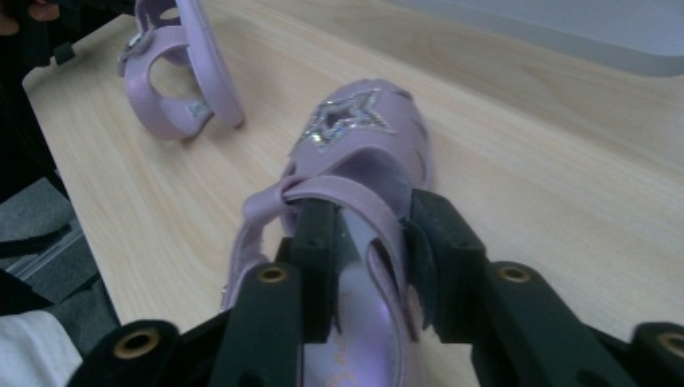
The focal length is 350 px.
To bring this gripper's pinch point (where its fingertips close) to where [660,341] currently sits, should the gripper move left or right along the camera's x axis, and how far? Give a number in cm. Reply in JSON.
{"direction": "right", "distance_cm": 4.1}

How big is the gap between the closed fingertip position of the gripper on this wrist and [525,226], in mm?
86

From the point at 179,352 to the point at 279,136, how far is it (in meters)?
0.183

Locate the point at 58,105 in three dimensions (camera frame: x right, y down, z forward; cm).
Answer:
(-27.0, -8.4, 33.2)

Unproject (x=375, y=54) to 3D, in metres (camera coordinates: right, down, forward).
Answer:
(0.024, -0.100, 0.251)

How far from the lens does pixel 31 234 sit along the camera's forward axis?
1222mm

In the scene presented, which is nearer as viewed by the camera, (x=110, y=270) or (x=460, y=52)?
(x=110, y=270)

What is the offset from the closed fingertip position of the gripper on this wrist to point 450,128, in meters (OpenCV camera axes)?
(0.053, -0.043, 0.085)

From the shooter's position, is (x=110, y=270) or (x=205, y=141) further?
(x=205, y=141)

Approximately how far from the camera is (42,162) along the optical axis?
0.400 metres

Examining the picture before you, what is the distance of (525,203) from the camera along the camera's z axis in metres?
0.162

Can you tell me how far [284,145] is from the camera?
222 mm

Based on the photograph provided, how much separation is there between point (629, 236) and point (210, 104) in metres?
0.224

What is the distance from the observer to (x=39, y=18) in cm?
32.2

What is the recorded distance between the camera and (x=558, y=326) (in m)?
0.055

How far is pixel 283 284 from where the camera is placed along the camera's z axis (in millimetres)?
66

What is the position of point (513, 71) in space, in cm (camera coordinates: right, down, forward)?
(10.3, -7.3, 20.8)

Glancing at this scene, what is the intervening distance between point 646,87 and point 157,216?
28.2cm

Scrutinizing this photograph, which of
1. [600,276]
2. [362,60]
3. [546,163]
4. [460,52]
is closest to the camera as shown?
[600,276]

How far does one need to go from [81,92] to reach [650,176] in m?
0.436

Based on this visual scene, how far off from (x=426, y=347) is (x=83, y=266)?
1261mm

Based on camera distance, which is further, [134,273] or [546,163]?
[134,273]

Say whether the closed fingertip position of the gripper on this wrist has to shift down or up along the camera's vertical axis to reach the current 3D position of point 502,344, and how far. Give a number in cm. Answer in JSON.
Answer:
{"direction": "down", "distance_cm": 1.9}

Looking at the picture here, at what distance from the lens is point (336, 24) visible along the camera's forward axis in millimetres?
286

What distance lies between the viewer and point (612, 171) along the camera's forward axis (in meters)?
0.160

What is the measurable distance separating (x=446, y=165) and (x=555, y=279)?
0.073 meters

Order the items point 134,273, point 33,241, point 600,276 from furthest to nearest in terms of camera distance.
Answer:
point 33,241 → point 134,273 → point 600,276
